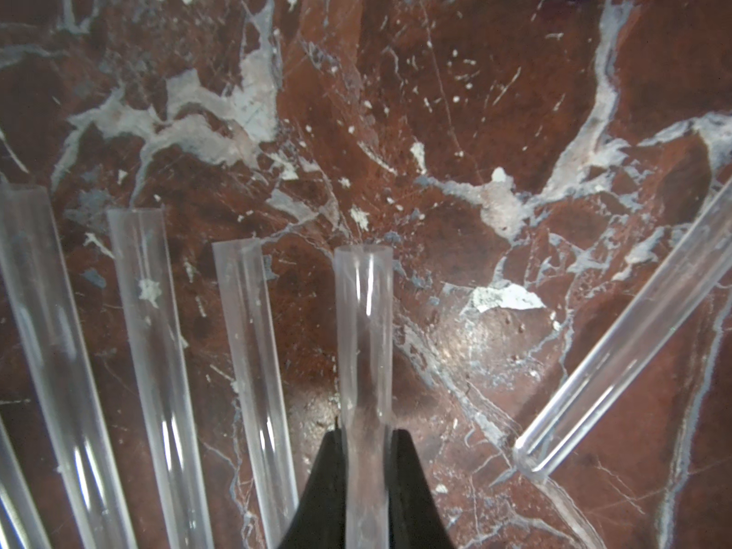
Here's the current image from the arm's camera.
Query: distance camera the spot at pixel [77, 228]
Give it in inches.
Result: 4.4 in
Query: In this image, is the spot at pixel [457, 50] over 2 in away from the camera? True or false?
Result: true
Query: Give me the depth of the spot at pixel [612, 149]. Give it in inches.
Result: 4.2 in
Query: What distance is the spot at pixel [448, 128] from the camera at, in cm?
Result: 10.7 cm
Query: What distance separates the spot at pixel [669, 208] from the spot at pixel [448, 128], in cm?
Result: 8.5 cm
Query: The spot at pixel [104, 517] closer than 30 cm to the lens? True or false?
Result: true
